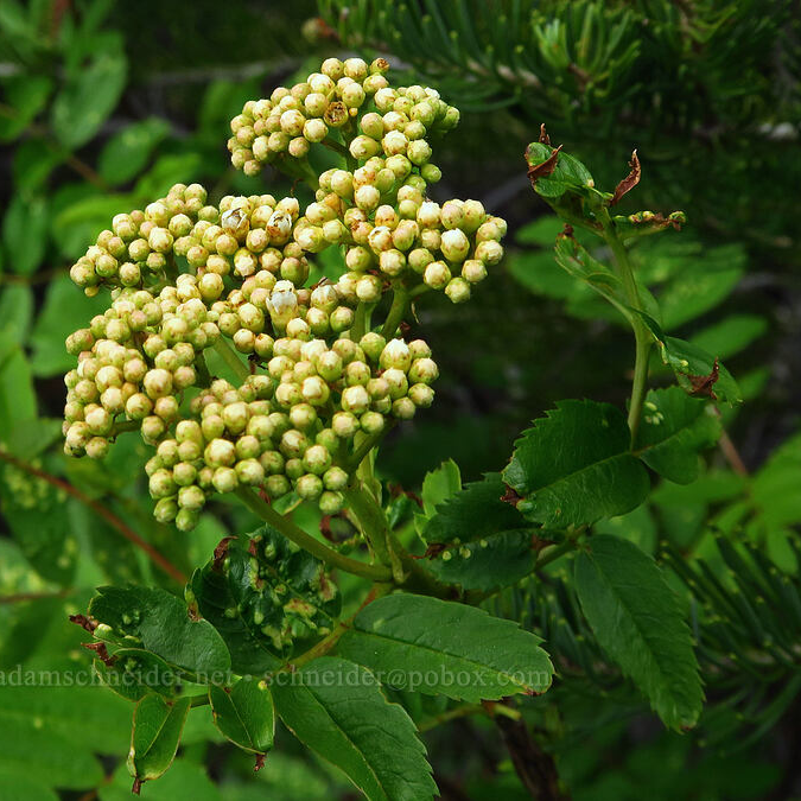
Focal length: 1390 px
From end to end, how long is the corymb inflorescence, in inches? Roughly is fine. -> 3
